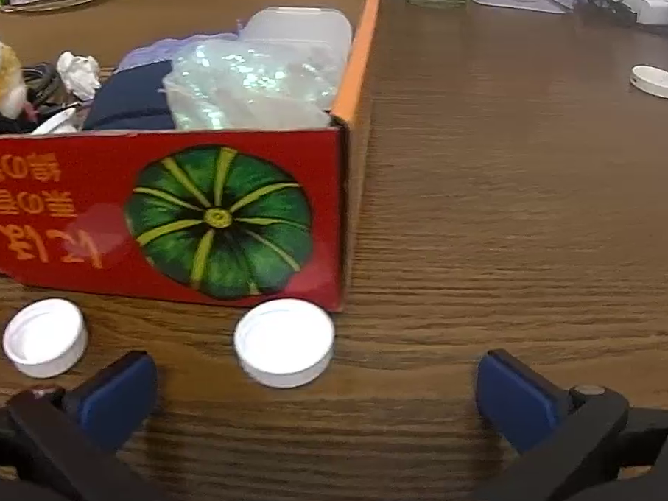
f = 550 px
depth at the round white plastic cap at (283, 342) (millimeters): 164
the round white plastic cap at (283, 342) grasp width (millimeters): 31
